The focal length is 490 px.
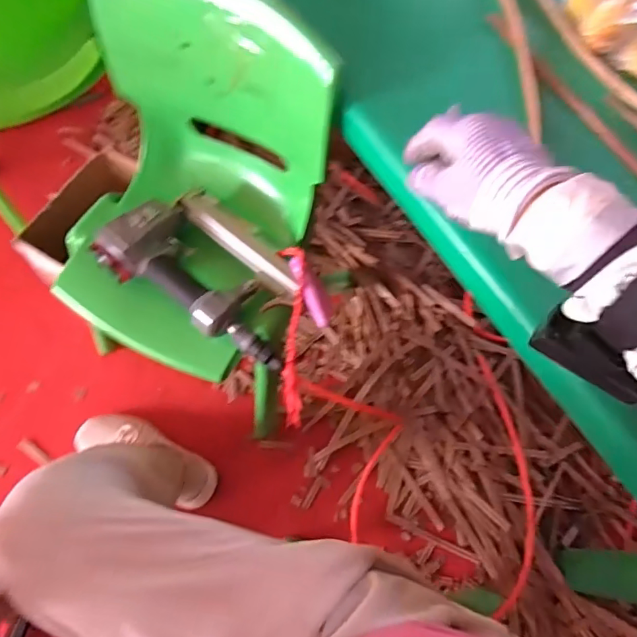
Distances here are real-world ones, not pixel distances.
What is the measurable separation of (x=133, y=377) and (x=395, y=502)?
19.69 inches

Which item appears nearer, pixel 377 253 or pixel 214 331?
pixel 214 331

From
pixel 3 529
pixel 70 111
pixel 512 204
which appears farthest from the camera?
pixel 70 111

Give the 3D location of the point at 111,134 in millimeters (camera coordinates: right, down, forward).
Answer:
(-471, -419, 1106)

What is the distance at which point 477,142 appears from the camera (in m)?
0.304

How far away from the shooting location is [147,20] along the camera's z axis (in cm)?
51.5

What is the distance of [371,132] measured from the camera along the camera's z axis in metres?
0.474

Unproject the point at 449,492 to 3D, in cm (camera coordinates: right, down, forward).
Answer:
(21.1, 28.1, 78.6)

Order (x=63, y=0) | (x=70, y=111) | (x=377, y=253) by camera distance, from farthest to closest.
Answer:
(x=70, y=111)
(x=377, y=253)
(x=63, y=0)

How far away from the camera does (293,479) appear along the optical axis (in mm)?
801

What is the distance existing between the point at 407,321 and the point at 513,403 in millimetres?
227

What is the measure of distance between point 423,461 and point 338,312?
307 mm

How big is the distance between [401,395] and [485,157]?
0.571 meters

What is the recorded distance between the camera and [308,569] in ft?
1.253

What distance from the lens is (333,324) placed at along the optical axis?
3.020ft

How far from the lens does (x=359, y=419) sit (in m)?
0.825

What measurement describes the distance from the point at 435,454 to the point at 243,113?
1.945 ft

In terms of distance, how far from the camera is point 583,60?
20.34 inches

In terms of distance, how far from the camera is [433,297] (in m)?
0.861

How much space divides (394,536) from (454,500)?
0.365 feet

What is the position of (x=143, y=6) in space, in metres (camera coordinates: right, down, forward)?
(-0.181, -0.322, 0.503)

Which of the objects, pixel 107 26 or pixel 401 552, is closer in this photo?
pixel 107 26

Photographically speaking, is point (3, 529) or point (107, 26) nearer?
point (3, 529)
